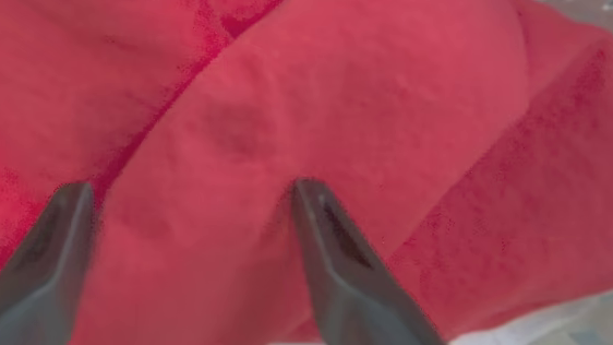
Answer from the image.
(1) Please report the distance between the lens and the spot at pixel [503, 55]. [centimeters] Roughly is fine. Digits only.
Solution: 10
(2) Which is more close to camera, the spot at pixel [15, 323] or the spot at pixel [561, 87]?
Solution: spot at pixel [15, 323]
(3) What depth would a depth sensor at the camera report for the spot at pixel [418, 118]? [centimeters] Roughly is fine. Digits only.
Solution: 10
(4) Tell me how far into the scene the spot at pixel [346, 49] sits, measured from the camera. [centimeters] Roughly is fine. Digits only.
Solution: 9
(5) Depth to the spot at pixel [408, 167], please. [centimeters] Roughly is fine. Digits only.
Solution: 10
